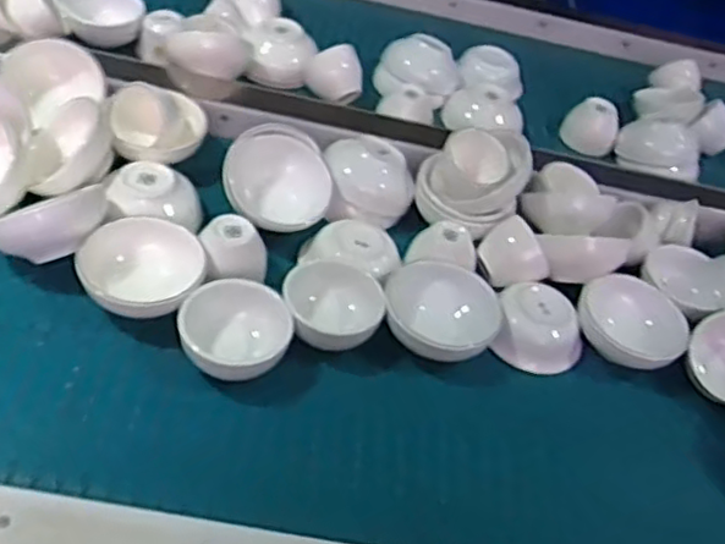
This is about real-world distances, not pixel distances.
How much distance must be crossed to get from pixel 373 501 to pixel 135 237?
1.094ft

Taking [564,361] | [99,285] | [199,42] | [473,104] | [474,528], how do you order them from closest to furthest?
[474,528] < [99,285] < [564,361] < [199,42] < [473,104]

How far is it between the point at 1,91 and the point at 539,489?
0.68 metres

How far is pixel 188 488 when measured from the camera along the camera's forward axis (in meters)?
0.63

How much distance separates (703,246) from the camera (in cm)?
92.6

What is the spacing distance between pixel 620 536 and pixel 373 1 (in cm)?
90.9

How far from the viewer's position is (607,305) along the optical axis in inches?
33.00

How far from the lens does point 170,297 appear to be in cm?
74.6

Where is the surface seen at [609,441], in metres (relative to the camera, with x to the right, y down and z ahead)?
(0.240, 0.165, 0.753)

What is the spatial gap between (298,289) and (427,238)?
15.5 cm

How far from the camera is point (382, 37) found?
117.4cm

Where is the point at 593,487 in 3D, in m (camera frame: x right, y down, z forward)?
(0.213, 0.199, 0.714)

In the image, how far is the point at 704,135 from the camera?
108.7 centimetres

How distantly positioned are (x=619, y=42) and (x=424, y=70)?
1.267 ft

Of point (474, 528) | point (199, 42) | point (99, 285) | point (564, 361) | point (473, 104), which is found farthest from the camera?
point (473, 104)

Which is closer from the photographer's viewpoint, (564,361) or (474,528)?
(474,528)

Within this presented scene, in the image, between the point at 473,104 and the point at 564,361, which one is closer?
the point at 564,361

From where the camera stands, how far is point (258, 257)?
0.79m

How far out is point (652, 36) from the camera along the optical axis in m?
1.25

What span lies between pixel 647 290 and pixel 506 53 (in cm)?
46.7

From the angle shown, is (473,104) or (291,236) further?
(473,104)

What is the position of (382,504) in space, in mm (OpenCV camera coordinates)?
(17, 196, 656)

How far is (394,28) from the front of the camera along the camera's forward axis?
1242mm
